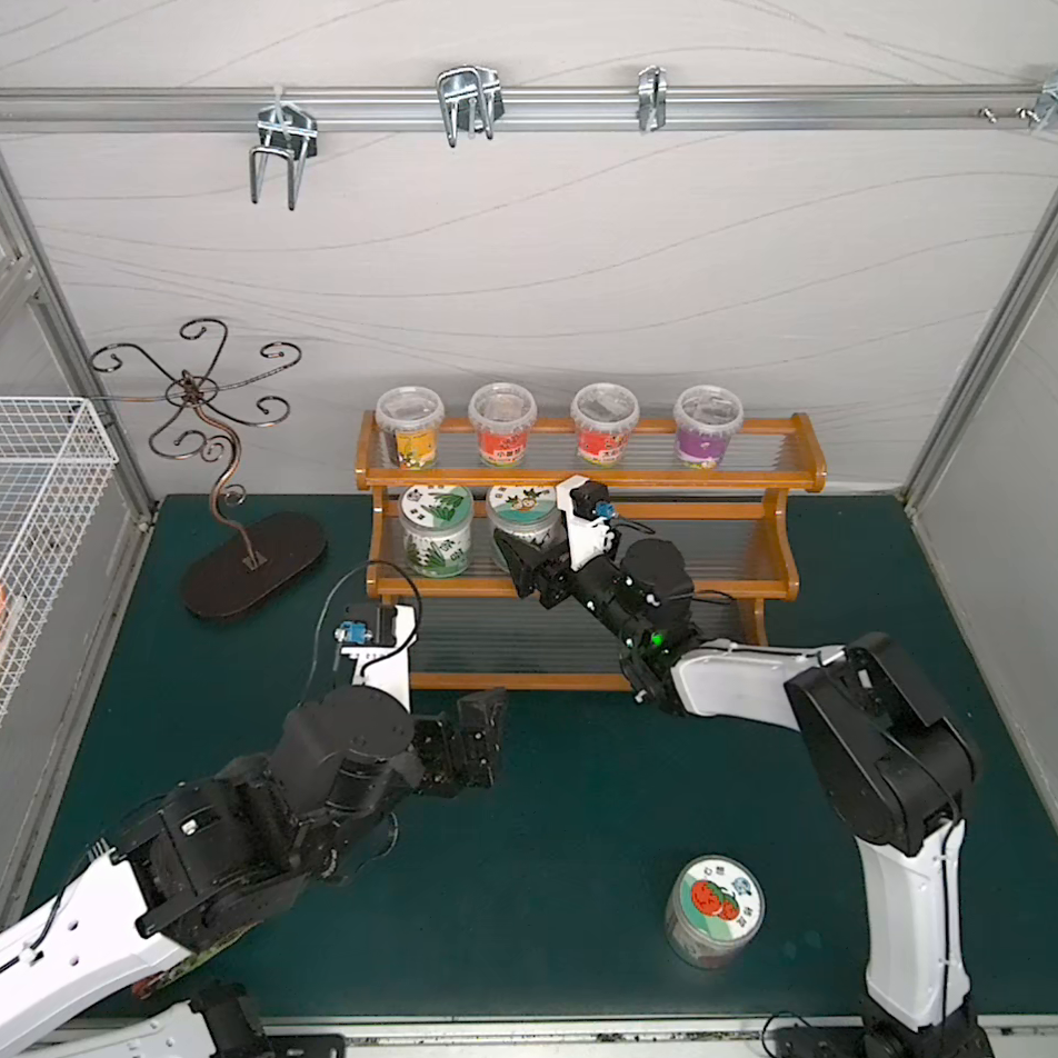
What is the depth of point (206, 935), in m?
0.45
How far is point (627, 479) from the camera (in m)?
0.87
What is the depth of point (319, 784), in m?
0.46
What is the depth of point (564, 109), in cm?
81.3
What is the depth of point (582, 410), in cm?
83.9
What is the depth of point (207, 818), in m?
0.47
